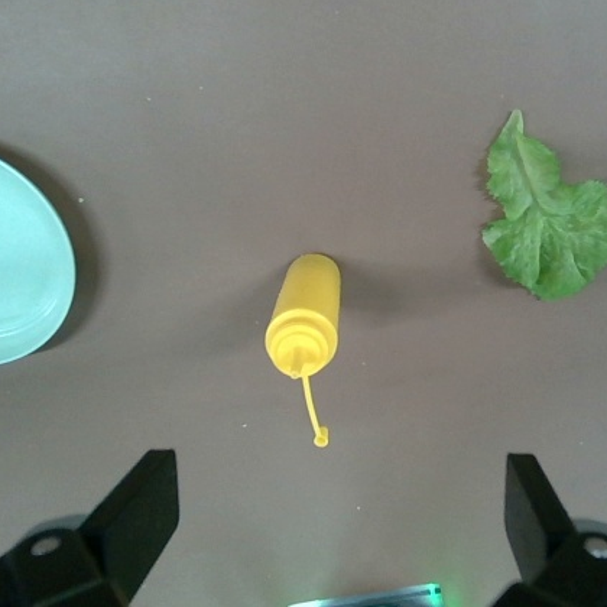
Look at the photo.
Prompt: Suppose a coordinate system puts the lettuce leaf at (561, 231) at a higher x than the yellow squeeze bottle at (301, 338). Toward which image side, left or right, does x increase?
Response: right

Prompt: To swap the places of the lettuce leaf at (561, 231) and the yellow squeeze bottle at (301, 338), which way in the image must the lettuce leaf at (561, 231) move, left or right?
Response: left

